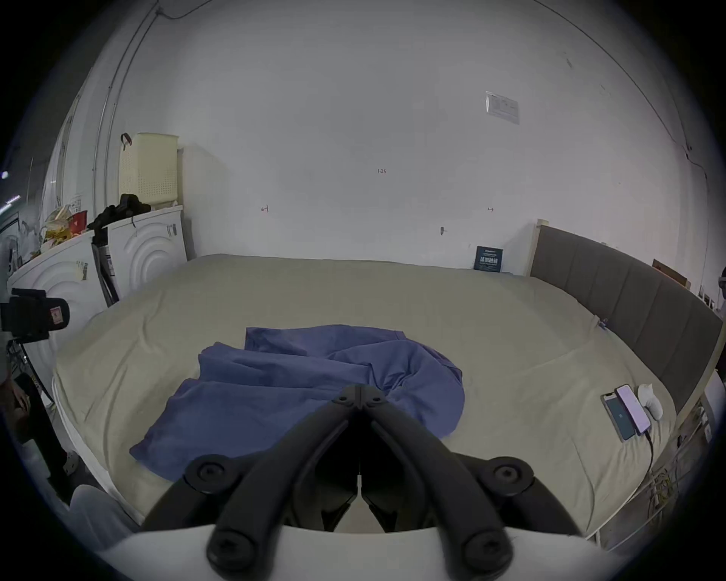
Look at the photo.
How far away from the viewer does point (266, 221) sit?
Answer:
110.5 centimetres
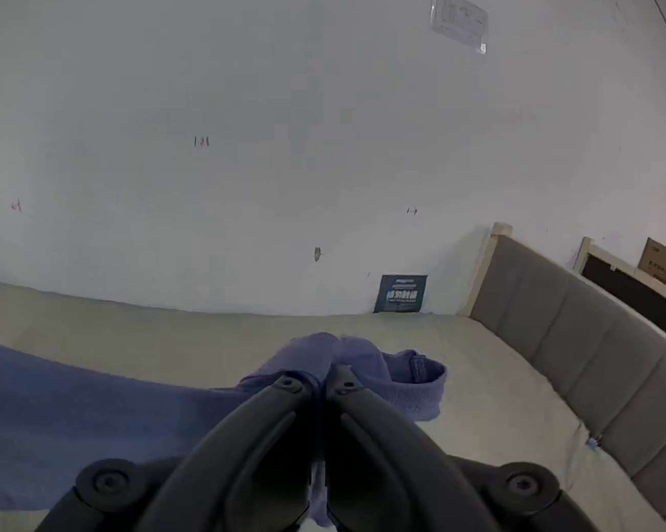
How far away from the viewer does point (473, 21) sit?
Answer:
61.1 centimetres
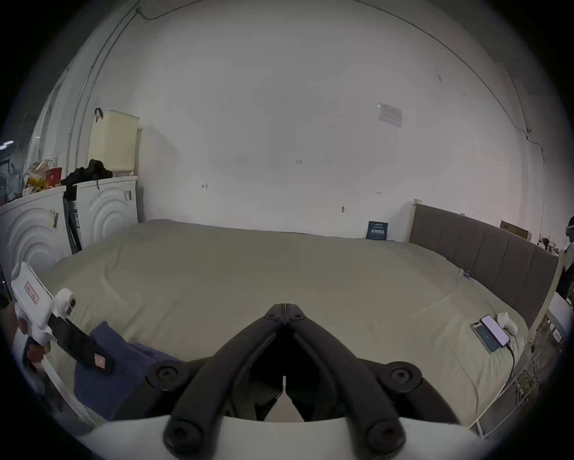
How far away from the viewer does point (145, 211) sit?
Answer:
111.6 centimetres
